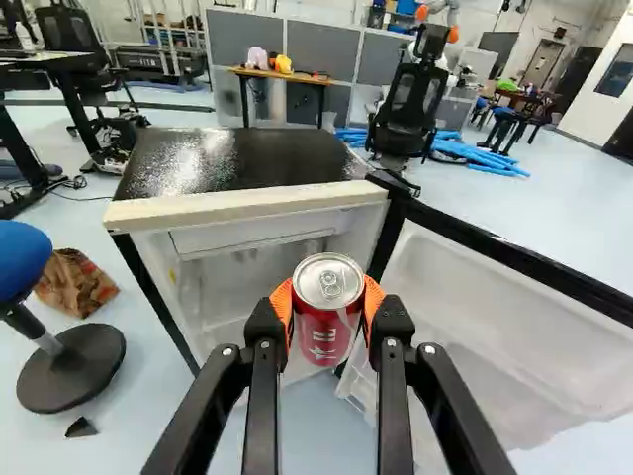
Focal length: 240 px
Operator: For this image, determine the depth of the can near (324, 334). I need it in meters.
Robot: 0.18
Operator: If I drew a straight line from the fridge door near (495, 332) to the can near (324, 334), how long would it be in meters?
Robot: 0.38
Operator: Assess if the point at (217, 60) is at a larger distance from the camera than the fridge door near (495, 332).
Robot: Yep
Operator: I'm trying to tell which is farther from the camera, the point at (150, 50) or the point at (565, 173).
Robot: point at (150, 50)
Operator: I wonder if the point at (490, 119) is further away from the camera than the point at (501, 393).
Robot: Yep
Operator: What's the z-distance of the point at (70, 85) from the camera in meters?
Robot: 1.56
